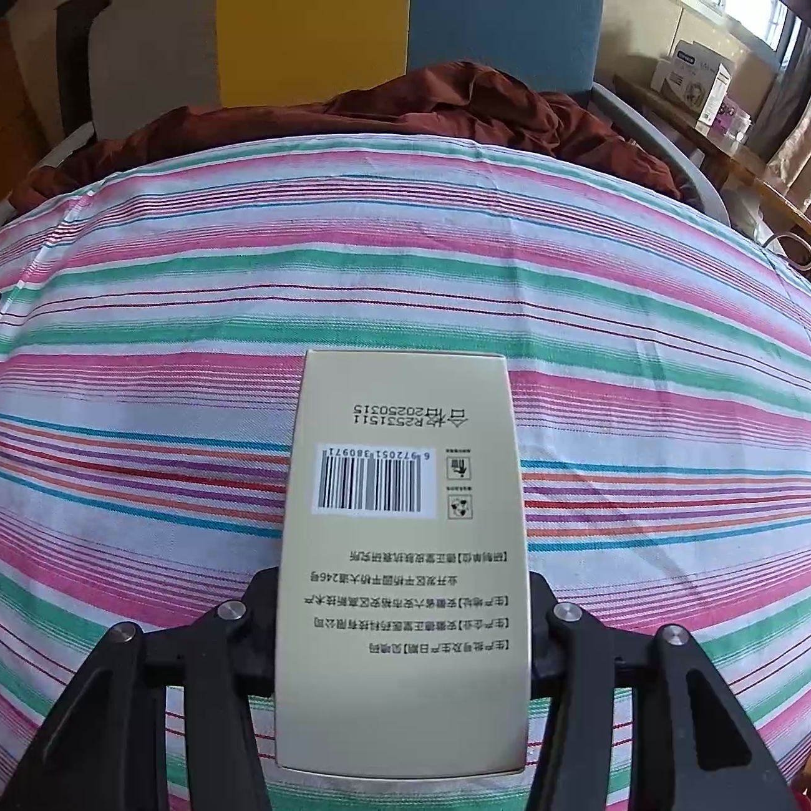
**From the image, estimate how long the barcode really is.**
1 in

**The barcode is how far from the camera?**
3 in

